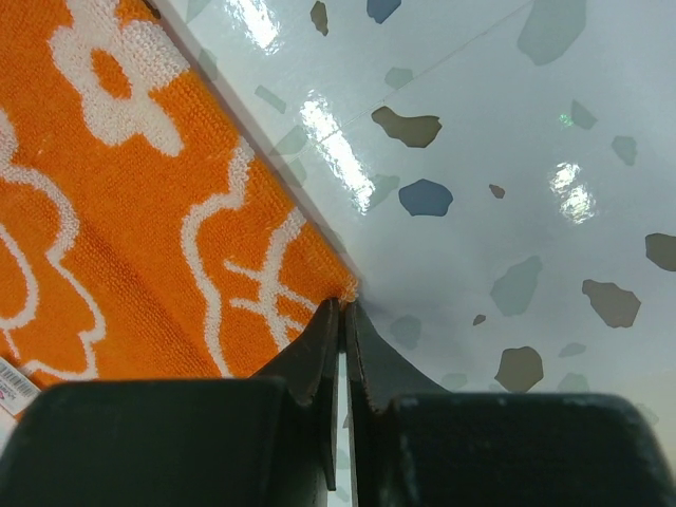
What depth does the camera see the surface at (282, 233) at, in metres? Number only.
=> 0.138
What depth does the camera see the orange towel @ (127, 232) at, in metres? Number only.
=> 0.152
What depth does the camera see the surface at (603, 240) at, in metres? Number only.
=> 0.119
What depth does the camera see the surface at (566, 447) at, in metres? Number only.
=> 0.031
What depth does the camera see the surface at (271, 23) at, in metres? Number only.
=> 0.114
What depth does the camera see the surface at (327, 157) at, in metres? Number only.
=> 0.128
